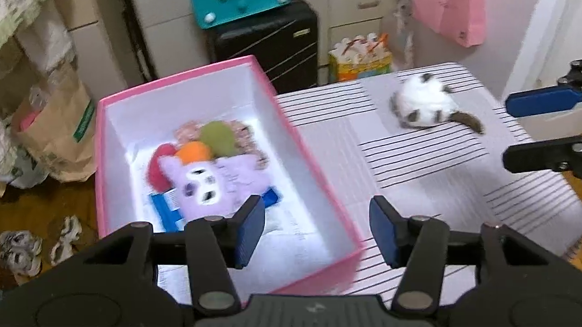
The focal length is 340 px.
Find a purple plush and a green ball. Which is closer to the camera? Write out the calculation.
Purple plush: at (209, 188), depth ≈ 32.8 cm
Green ball: at (217, 133), depth ≈ 40.1 cm
Depths: 32.8 < 40.1
Closer to the camera: purple plush
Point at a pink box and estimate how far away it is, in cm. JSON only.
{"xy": [310, 256], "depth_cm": 34.5}
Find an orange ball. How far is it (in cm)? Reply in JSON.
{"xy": [194, 152], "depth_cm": 36.9}
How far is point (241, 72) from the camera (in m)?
0.431
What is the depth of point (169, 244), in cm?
9.1
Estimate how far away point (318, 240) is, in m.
0.357
